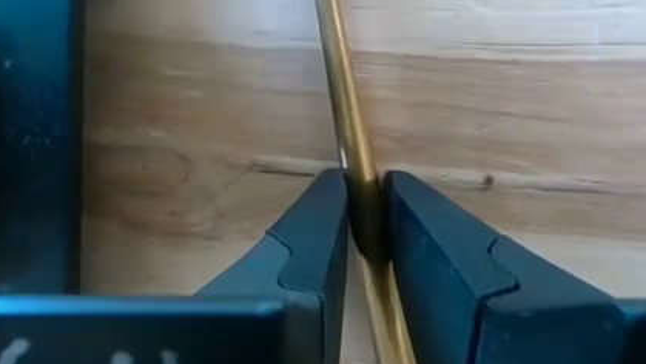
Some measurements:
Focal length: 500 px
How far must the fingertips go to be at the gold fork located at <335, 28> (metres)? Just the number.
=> 0.038
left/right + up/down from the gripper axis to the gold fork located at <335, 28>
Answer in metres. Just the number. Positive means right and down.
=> [-0.009, -0.034]
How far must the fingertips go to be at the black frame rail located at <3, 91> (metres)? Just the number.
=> 0.082
